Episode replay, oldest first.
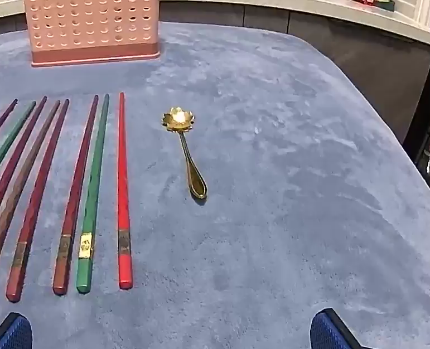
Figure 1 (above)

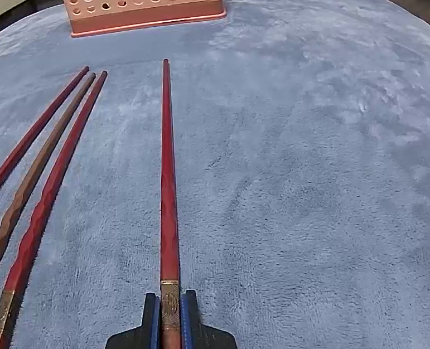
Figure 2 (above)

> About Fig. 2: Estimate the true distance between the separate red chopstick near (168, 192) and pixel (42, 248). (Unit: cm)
6.5 cm
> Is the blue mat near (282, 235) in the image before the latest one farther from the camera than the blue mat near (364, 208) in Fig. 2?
yes
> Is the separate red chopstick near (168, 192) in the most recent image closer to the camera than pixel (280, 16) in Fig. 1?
yes
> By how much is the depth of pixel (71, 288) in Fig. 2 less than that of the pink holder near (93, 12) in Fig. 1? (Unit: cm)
27.6 cm
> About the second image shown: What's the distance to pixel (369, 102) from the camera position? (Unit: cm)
22.0 cm
